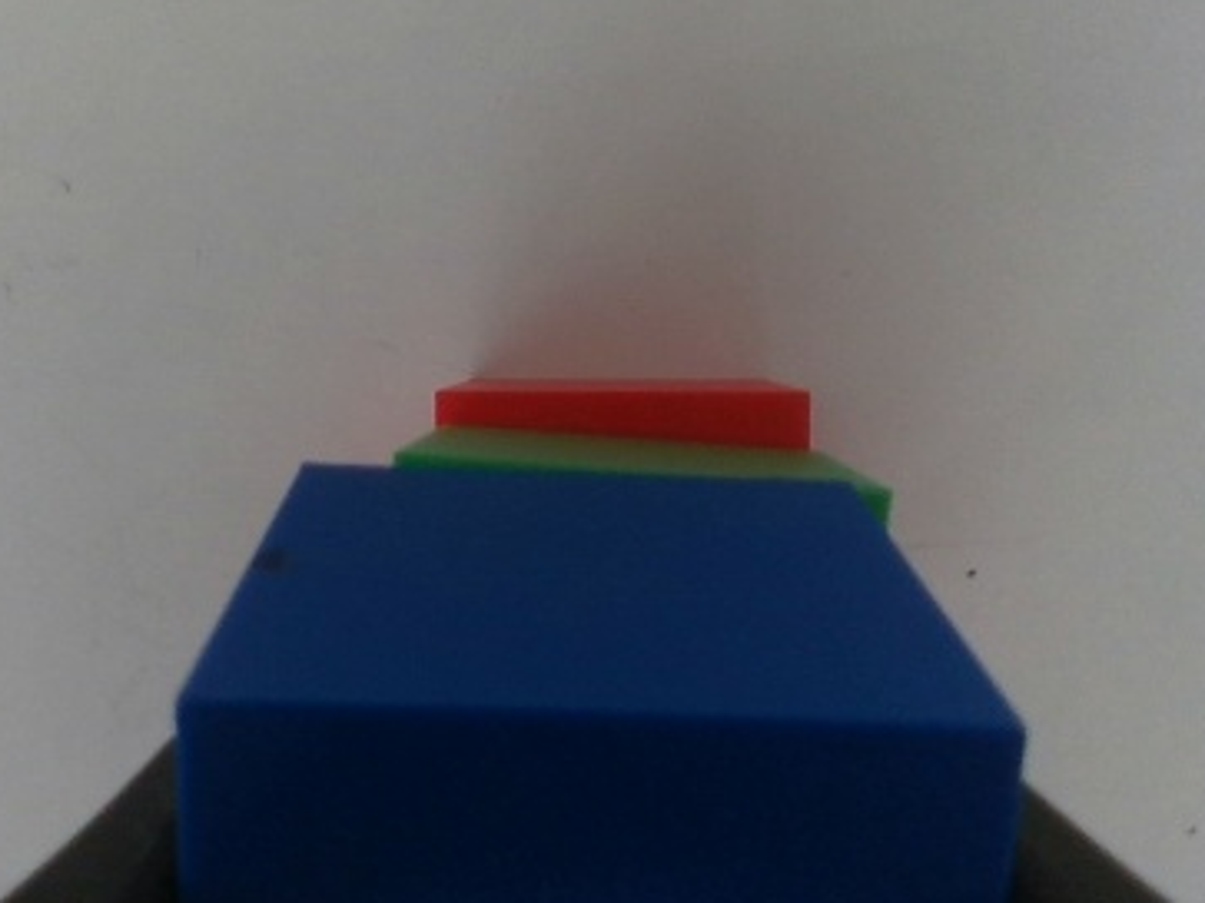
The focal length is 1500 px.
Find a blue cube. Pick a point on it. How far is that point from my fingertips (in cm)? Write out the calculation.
Where the fingertips would meet: at (569, 851), depth ≈ 11.9 cm
Blue cube: at (592, 728), depth ≈ 9.9 cm
Forward = object depth - fingertip depth = 9.9 - 11.9 = -2.0 cm
Right of the fingertips ≈ 0.0 cm
Down from the fingertips ≈ -1.3 cm
Straight-line distance = sqrt(forward^2 + right^2 + down^2) = sqrt((-2.0)^2 + 0.0^2 + (-1.3)^2) = 2.4 cm
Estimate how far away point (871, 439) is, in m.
0.245
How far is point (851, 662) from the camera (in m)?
0.108
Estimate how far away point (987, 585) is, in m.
0.246
